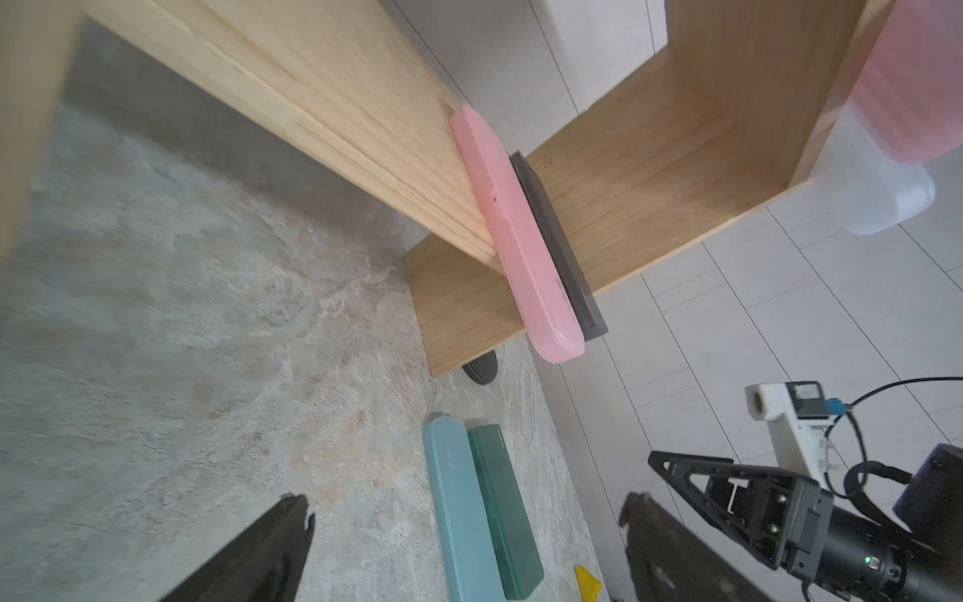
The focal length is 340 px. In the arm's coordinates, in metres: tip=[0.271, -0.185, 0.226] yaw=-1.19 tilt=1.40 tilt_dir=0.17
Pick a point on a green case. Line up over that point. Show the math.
Green case: at (516, 553)
Going straight down, the gripper lands: below the picture
Gap right in the picture ≈ 0.348 m
Gap up in the picture ≈ 0.090 m
Picture right, in the arm's axes = (cos(yaw), sin(yaw)) = (cos(-1.19), sin(-1.19)) = (0.372, -0.928)
Picture up, in the arm's axes = (-sin(yaw), cos(yaw)) = (0.928, 0.372)
Move = gap right * picture right + gap up * picture up = 0.348 * (0.372, -0.928) + 0.090 * (0.928, 0.372) = (0.213, -0.289) m
Goal = tip + move = (0.271, -0.185) + (0.213, -0.289) = (0.484, -0.474) m
Length of the move = sqrt(0.213^2 + (-0.289)^2) = 0.359 m
Lined up already (within 0.02 m)? 0.359 >= 0.02, so no
